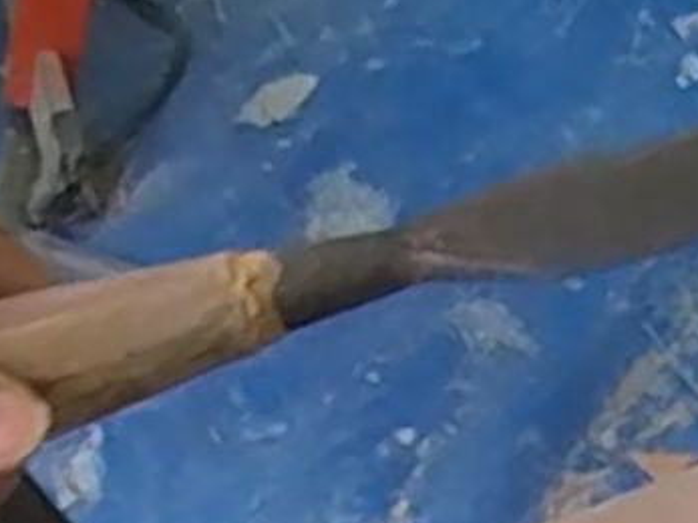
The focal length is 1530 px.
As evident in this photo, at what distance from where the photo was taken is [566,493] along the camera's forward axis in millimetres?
1036

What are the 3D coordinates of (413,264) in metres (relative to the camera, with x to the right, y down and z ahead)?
(0.015, 0.001, 0.355)

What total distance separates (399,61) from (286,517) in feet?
1.573

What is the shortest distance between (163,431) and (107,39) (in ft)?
1.499

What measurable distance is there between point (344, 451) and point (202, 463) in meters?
0.101

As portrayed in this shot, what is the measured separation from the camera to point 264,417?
1089 mm

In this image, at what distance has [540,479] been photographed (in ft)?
3.420

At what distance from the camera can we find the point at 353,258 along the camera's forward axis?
0.353 metres

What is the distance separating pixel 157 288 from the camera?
0.349 metres

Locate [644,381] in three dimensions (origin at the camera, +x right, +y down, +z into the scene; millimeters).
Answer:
(213, 86, 1103)

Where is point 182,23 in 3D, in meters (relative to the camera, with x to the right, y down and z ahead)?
(-0.152, -0.216, 1.393)

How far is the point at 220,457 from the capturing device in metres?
1.071

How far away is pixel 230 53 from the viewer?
1.362 m

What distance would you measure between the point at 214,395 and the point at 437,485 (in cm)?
17.5

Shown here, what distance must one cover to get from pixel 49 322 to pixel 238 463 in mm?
738

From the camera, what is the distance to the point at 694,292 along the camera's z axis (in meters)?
1.148

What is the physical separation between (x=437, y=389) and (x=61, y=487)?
10.82 inches

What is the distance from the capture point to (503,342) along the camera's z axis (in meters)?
1.129
